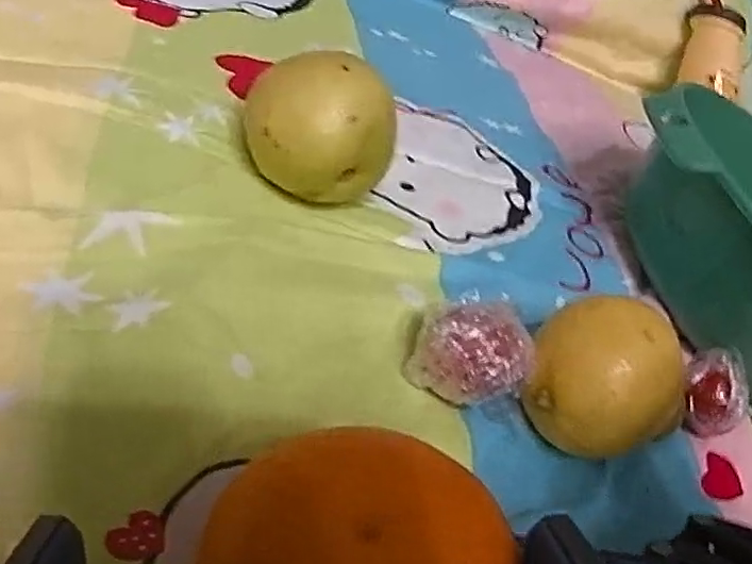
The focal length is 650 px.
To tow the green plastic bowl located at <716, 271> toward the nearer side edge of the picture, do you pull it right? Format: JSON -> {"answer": "yes"}
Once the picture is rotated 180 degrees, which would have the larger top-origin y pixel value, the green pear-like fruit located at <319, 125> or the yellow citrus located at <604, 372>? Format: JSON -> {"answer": "the green pear-like fruit"}
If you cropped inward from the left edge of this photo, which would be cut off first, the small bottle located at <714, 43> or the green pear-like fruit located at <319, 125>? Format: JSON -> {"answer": "the green pear-like fruit"}
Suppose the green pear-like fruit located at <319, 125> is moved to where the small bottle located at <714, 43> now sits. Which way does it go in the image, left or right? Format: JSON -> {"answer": "right"}
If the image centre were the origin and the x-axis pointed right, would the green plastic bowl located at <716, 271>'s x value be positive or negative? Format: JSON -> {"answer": "positive"}
